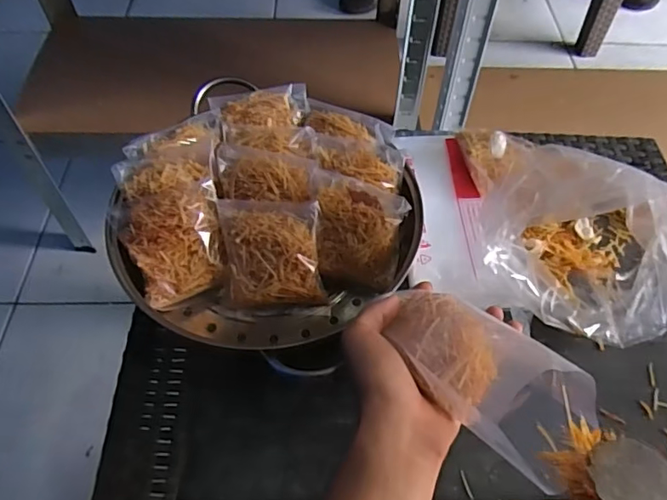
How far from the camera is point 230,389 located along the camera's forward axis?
435 mm

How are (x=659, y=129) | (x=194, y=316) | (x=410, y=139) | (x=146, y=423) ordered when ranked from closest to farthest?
(x=146, y=423), (x=194, y=316), (x=410, y=139), (x=659, y=129)

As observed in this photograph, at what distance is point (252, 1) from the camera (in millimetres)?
1457

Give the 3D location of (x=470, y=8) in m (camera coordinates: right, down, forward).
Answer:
(0.165, -0.289, 0.619)

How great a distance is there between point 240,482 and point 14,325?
0.70 m

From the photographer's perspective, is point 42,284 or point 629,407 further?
point 42,284

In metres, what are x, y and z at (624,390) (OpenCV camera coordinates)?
(0.242, 0.116, 0.437)

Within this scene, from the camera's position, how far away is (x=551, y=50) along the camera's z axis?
1.43 metres

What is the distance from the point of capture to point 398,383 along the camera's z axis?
1.052ft

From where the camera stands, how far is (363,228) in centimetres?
45.3

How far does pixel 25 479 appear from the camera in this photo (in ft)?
2.63

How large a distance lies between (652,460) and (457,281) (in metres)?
0.27

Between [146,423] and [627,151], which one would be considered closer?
[146,423]

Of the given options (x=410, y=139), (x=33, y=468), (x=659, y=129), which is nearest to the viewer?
(x=410, y=139)

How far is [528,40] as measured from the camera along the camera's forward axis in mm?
1473

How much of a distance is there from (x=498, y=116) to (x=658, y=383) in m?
0.74

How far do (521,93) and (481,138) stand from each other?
58.8 cm

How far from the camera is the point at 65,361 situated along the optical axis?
33.88 inches

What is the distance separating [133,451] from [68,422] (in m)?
0.49

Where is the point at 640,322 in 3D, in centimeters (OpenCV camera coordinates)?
(25.8, 6.1, 43.9)

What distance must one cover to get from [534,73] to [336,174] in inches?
29.49

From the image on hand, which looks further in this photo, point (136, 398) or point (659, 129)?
point (659, 129)

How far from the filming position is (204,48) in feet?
3.17
